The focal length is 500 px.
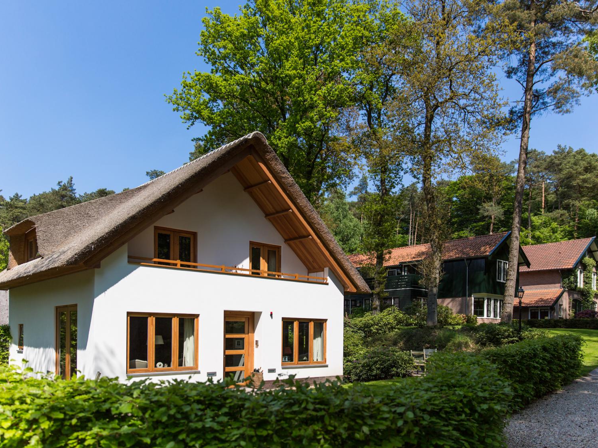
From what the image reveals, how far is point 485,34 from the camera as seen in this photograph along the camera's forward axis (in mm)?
25784

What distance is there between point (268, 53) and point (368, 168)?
851 cm

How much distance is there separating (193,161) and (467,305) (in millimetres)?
26793

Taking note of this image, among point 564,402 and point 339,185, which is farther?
point 339,185

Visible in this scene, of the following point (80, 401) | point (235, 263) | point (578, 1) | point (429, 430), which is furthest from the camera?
point (578, 1)

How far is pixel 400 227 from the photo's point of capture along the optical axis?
225ft

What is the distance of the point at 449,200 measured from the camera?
173ft

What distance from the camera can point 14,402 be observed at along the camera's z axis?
495 cm

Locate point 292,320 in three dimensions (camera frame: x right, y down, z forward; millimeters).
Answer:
(-195, 3125, 16155)

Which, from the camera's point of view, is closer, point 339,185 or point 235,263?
point 235,263

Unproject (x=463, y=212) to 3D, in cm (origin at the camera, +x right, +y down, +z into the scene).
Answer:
(2067, -149, 6287)

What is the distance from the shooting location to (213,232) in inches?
601

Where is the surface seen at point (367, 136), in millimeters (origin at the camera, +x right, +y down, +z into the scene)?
(3936, -5031, 28650)

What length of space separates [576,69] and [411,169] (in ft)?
29.9

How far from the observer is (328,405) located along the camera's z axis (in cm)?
512

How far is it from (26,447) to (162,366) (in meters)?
8.65

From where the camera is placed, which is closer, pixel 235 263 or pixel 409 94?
pixel 235 263

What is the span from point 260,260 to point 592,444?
10.3m

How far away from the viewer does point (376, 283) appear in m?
28.8

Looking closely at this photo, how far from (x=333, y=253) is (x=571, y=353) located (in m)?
8.13

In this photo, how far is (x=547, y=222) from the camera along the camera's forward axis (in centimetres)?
5883

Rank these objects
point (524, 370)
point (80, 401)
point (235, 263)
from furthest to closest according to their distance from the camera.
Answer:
point (235, 263)
point (524, 370)
point (80, 401)

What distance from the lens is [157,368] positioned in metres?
12.8
